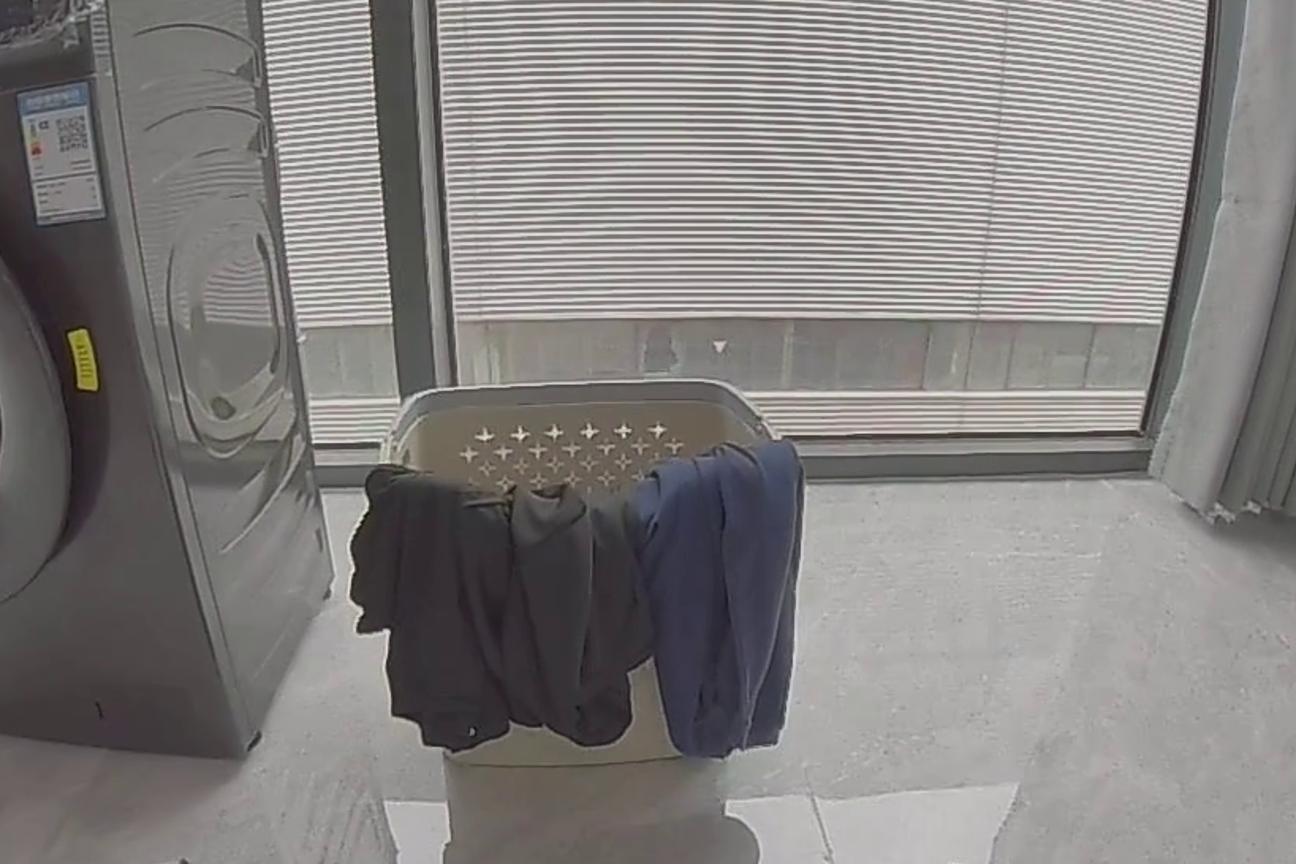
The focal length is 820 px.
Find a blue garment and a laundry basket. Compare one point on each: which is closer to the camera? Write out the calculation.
Blue garment: pixel (717, 518), depth ≈ 69.0 cm
Laundry basket: pixel (591, 434), depth ≈ 94.8 cm
Comparison: 69.0 < 94.8
Closer to the camera: blue garment
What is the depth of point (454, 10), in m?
1.23
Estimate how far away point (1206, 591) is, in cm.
106.9
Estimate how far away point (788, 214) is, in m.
1.36
